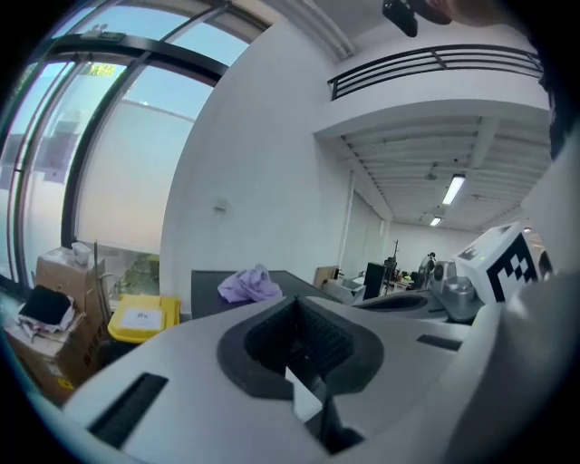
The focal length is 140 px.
the surface at (185, 292) depth (mm): 779
farther object (the surface at (360, 140) | the surface at (331, 106)): surface at (360, 140)
the surface at (234, 152) camera depth (mm): 935
the surface at (398, 256) camera distance (mm): 4448
closer one (the surface at (204, 139), the surface at (243, 264)): surface at (204, 139)
distance from the surface at (185, 292) to the surface at (204, 139) (mm): 1107
spatial distance the surface at (360, 140) to the surface at (234, 152) (mm): 1805
